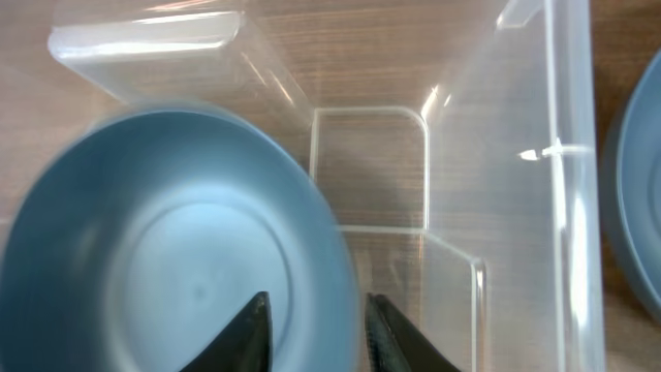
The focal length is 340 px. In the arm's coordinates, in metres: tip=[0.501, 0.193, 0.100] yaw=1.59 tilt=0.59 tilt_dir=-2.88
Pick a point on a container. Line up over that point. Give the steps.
Container: pixel (420, 96)
Spot straight below the gripper: (356, 269)
Error right in the picture ~ 0.040 m
Error up in the picture ~ 0.105 m
Picture right, in the arm's axes = (cos(yaw), sin(yaw)) = (cos(1.59), sin(1.59)) = (-0.019, 1.000)
Picture up, in the arm's axes = (-sin(yaw), cos(yaw)) = (-1.000, -0.019)
Move = error right * picture right + error up * picture up = 0.040 * (-0.019, 1.000) + 0.105 * (-1.000, -0.019) = (-0.106, 0.038) m
New position = tip + move = (0.501, 0.193) + (-0.106, 0.038) = (0.395, 0.231) m
Length of the move = sqrt((-0.106)**2 + 0.038**2) = 0.113 m
Lined up already (within 0.02 m)? 0.113 >= 0.02, so no
